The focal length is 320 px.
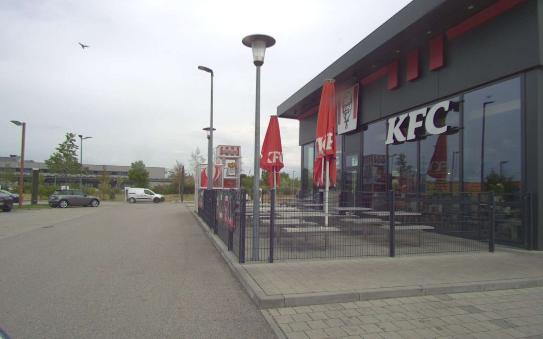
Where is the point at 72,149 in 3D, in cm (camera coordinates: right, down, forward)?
(-1789, -176, 2807)

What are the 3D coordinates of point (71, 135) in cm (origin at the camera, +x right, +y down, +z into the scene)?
(-1762, -293, 2758)

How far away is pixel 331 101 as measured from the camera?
874 centimetres

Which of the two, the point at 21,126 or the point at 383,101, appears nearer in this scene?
the point at 383,101

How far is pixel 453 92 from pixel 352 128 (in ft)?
16.8

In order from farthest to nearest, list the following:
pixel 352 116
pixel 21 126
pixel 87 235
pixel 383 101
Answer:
pixel 21 126
pixel 352 116
pixel 383 101
pixel 87 235

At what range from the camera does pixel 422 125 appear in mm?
10786

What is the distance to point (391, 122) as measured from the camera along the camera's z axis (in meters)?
12.2

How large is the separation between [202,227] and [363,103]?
8429 millimetres

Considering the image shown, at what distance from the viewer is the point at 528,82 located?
7877 millimetres

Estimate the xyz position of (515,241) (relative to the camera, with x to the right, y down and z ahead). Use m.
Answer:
(5.69, 1.63, 7.83)

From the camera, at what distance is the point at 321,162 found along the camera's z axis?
8.76 metres

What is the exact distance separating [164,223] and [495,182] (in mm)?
41577

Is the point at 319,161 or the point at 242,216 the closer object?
the point at 242,216

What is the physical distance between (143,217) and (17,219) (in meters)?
6.21

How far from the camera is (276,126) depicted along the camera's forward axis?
13.0m

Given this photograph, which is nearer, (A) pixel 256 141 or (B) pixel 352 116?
(A) pixel 256 141

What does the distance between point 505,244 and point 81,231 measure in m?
12.6

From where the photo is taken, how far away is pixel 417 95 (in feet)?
36.5

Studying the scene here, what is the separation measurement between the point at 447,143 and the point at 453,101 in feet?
21.0

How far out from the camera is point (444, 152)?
50.0 feet

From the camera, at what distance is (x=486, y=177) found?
41.3 m

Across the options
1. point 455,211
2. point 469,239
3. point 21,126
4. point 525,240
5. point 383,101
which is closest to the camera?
point 525,240
